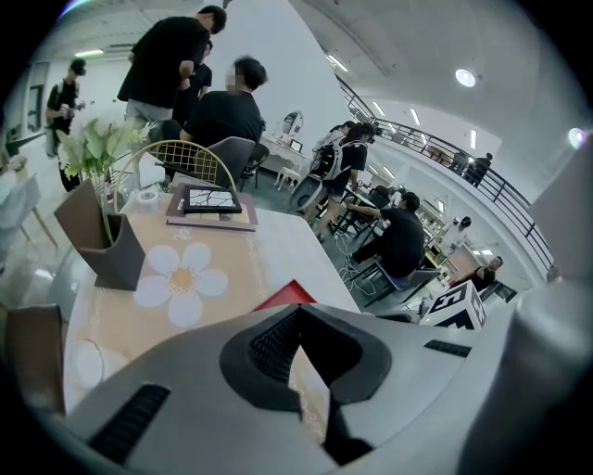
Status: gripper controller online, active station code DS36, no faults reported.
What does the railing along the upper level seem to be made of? It seems to be made of dark metal.
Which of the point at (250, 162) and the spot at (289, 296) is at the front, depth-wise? The spot at (289, 296).
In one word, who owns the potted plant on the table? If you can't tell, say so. Unknown
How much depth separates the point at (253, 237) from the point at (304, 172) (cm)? 258.7 cm.
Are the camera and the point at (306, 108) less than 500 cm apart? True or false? True.
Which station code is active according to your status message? DS36
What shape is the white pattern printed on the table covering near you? A flower with rounded petals
